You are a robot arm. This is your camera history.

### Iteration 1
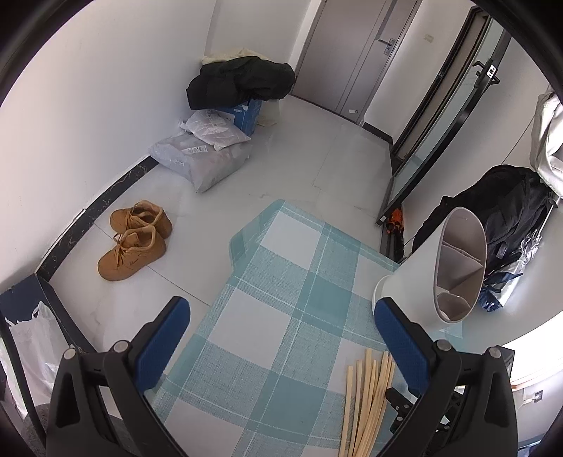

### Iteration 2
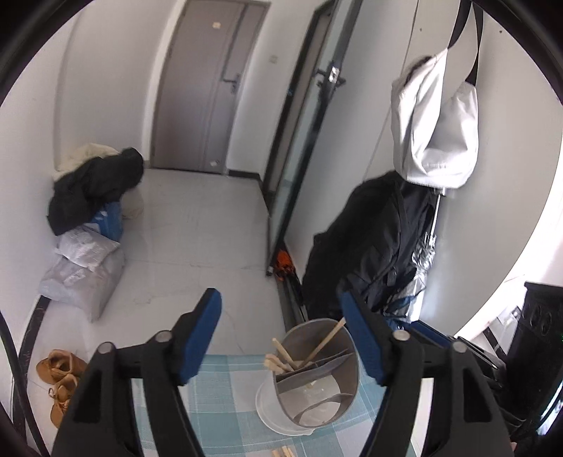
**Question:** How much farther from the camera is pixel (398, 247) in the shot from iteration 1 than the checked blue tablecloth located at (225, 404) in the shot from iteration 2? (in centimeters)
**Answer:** 71.0 centimeters

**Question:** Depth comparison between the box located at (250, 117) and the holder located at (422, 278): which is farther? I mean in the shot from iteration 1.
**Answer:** the box


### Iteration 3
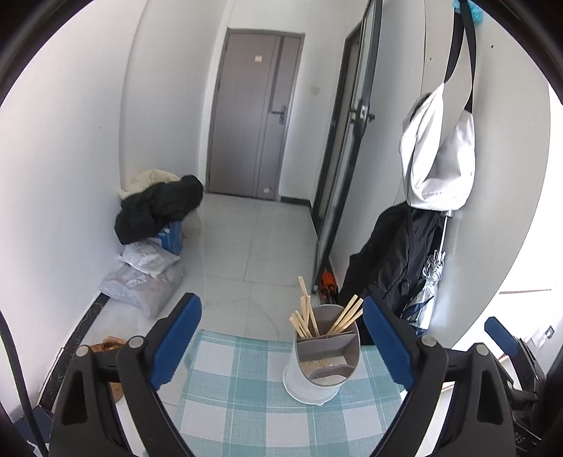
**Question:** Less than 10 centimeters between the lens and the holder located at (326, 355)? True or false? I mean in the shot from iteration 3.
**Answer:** false

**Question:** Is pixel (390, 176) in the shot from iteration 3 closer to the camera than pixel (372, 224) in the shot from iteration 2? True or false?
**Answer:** false

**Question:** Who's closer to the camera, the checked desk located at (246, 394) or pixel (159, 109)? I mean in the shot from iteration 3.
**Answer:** the checked desk located at (246, 394)

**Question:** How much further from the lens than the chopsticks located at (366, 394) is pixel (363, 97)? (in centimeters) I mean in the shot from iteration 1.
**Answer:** 157.4 centimeters

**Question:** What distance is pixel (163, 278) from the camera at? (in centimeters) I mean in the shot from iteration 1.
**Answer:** 63.0 centimeters

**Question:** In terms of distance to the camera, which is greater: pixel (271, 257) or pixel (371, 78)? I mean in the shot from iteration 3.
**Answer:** pixel (271, 257)

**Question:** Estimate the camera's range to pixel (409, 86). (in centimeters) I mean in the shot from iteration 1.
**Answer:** 144.6 centimeters

